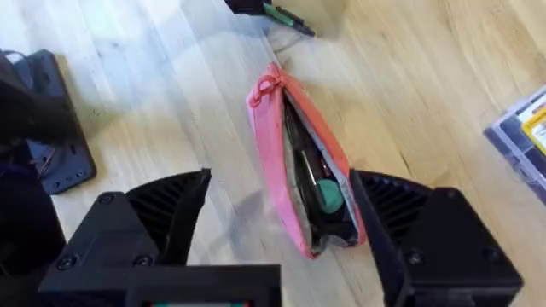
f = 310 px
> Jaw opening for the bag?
8.7 centimetres
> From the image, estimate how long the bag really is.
20.8 centimetres
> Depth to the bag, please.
37.3 centimetres
